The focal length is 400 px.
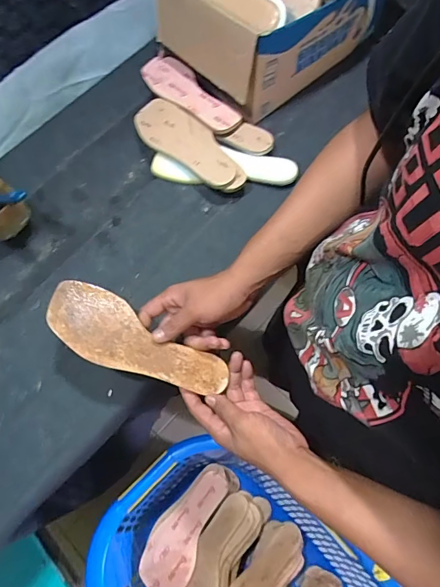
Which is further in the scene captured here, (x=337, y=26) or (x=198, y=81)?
(x=198, y=81)

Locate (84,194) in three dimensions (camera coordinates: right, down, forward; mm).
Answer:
(-242, -179, 688)

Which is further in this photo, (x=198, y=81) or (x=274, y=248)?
(x=198, y=81)

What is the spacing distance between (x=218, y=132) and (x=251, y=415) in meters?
0.477

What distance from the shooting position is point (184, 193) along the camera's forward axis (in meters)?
0.662

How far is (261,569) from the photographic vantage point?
819 mm

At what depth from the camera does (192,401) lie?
49.3cm

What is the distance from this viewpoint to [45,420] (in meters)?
0.532

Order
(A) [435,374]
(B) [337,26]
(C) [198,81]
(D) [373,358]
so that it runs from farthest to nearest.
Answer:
(C) [198,81]
(B) [337,26]
(D) [373,358]
(A) [435,374]

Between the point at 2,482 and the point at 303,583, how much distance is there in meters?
0.707

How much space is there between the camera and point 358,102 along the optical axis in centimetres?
71.4

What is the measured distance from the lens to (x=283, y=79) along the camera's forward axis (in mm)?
655

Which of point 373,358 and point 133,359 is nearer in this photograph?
point 373,358

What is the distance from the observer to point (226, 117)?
0.677 meters

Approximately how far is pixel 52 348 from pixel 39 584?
451mm

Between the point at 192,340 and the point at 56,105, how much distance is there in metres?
0.772

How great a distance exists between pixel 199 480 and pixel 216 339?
520 mm

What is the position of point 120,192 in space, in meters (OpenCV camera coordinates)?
(-0.181, -0.185, 0.703)

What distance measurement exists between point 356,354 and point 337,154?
9.80 inches

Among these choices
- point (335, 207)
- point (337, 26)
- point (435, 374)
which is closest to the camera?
point (435, 374)

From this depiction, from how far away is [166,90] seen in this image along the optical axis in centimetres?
71.5

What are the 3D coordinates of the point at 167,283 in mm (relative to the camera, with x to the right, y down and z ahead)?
(-83, -18, 620)

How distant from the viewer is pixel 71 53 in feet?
2.904
